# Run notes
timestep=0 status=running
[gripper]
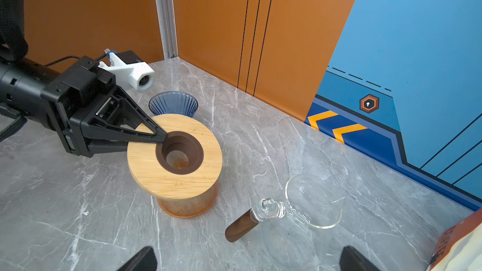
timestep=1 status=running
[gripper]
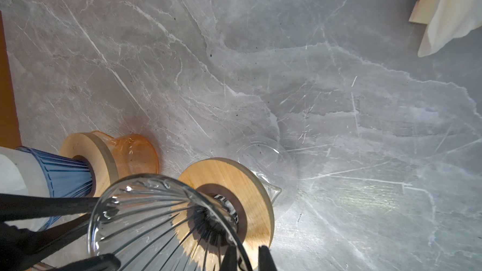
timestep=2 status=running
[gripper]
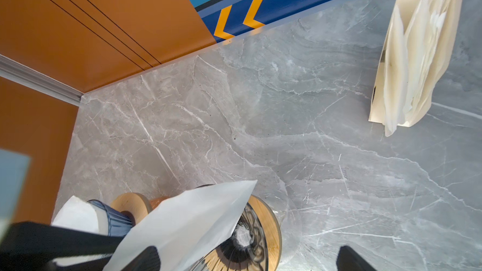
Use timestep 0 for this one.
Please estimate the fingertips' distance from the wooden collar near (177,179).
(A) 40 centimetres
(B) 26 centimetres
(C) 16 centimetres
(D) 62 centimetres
(C) 16 centimetres

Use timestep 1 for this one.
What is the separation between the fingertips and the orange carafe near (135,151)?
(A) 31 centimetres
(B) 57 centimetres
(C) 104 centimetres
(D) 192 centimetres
(A) 31 centimetres

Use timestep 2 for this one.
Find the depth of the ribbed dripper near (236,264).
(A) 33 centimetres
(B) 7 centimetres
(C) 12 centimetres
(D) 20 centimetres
(D) 20 centimetres

